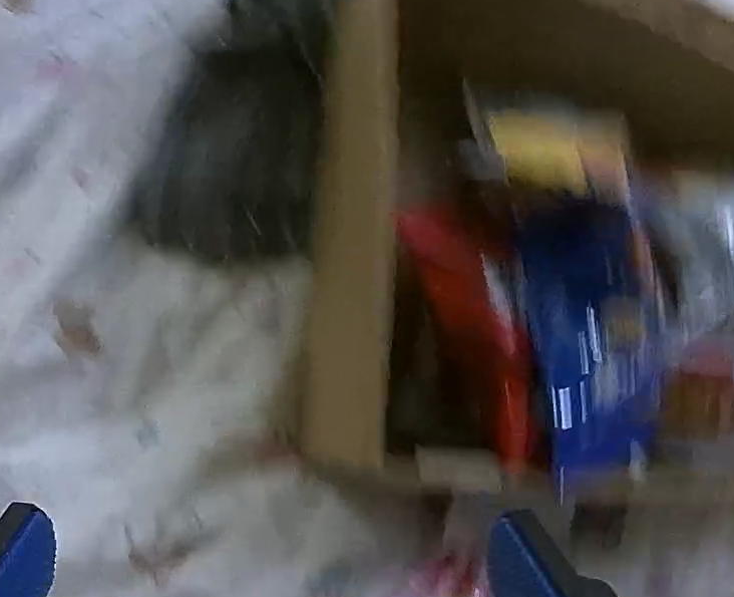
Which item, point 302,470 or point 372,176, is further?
point 302,470

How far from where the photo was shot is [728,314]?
0.20 metres

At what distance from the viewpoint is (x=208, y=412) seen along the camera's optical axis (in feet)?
0.74

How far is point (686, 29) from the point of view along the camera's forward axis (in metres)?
0.22

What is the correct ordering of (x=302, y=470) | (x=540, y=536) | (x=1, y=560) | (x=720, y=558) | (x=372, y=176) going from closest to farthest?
(x=1, y=560), (x=540, y=536), (x=372, y=176), (x=302, y=470), (x=720, y=558)

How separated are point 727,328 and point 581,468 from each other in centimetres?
8.9

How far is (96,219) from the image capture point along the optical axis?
25.5 centimetres

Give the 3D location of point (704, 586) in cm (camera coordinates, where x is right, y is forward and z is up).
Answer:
(17.2, 24.7, -13.3)

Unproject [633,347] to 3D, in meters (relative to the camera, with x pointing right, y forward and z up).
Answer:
(0.076, 0.165, -0.012)

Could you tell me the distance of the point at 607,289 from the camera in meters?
0.17

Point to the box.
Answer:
(354, 229)

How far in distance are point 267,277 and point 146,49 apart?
161mm

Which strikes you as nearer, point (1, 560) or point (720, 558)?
point (1, 560)

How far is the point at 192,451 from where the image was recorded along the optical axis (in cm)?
21.4

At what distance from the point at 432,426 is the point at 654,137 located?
203 mm

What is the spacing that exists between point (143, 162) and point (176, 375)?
9.2 centimetres

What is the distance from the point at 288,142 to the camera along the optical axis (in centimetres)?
26.1

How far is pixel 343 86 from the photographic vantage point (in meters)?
0.23
